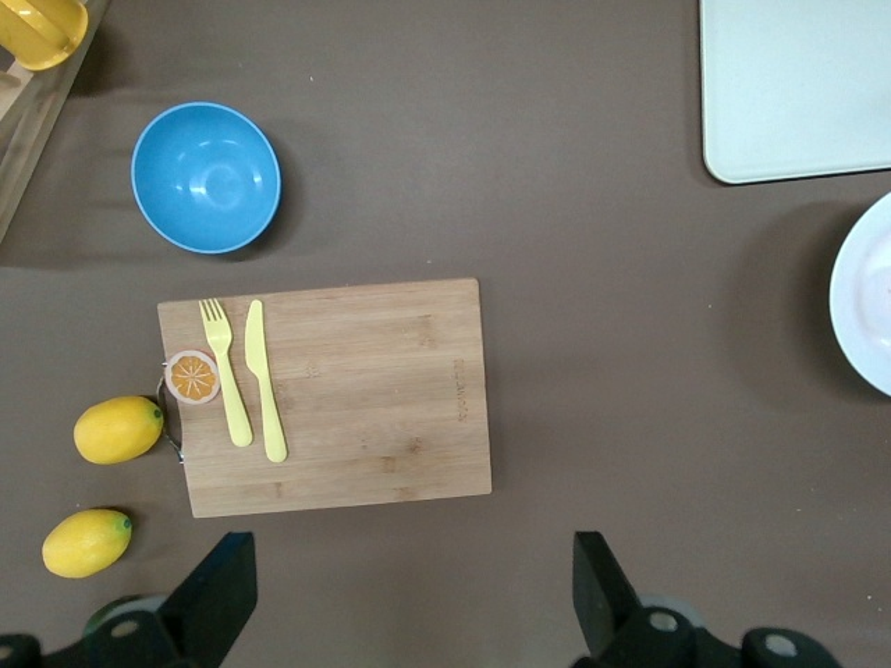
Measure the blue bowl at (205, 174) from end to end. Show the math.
Real span ≈ 13.7 cm
Endpoints: (151, 123), (261, 233)
Apparent span = sqrt((261 - 151)^2 + (233 - 123)^2) = 156 px
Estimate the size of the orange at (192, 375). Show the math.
Real span ≈ 5.6 cm
Endpoints: (192, 351), (192, 404)
Apparent span = 404 - 351 = 53 px
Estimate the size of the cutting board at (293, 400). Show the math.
Real span ≈ 32.5 cm
Endpoints: (178, 410), (484, 385)
Apparent span = sqrt((484 - 178)^2 + (410 - 385)^2) = 307 px
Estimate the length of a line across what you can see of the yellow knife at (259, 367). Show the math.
Real span ≈ 16.9 cm
Endpoints: (249, 306), (276, 462)
Apparent span = sqrt((276 - 249)^2 + (462 - 306)^2) = 158 px
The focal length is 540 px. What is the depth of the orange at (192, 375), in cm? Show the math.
Distance from the camera = focal length * real span / apparent span = 540 * 5.6 / 53 = 57.1 cm
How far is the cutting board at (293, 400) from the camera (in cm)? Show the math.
Distance from the camera = focal length * real span / apparent span = 540 * 32.5 / 307 = 57.2 cm
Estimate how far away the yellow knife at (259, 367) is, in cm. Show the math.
Distance from the camera = focal length * real span / apparent span = 540 * 16.9 / 158 = 57.8 cm
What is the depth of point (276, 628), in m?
0.626
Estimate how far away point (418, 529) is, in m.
0.612
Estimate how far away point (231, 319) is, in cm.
55.5
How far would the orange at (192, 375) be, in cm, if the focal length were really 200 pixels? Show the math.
Distance from the camera = focal length * real span / apparent span = 200 * 5.6 / 53 = 21.1 cm
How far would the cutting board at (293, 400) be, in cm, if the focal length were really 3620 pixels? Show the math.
Distance from the camera = focal length * real span / apparent span = 3620 * 32.5 / 307 = 383.2 cm
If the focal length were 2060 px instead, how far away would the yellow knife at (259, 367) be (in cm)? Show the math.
Distance from the camera = focal length * real span / apparent span = 2060 * 16.9 / 158 = 220.3 cm
